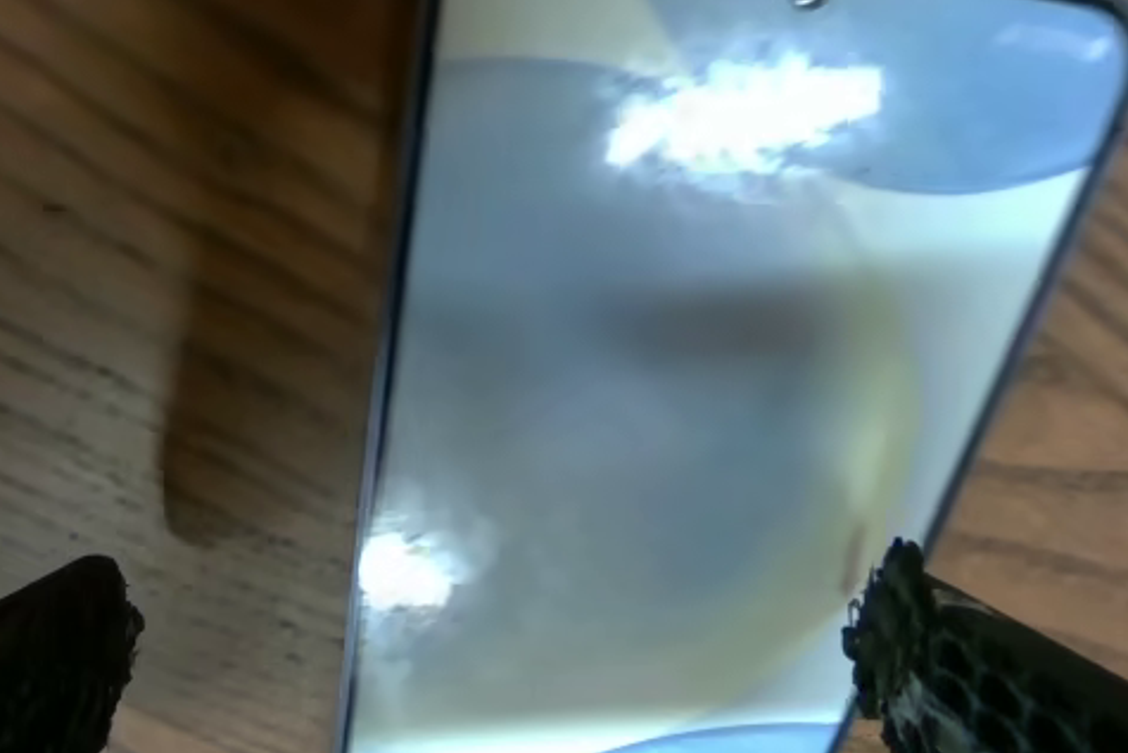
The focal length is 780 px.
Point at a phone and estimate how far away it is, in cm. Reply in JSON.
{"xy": [761, 138], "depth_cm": 8.2}
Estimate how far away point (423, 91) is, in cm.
8.4
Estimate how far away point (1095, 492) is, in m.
0.112
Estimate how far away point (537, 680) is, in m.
0.107
